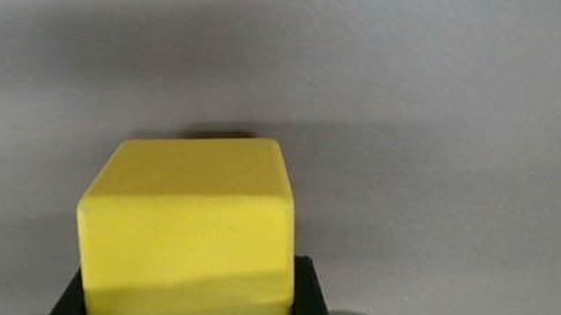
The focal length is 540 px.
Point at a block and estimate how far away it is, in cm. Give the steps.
Location: (187, 220)
Endpoints: (81, 262), (292, 262)
Apparent size = 292 − 81 = 211 px
Physical size ≈ 5.0 cm
Depth = focal length × physical size / apparent size = 540 × 5.0 / 211 = 12.8 cm
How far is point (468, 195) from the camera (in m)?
0.185
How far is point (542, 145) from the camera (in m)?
0.181
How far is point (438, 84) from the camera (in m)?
0.178
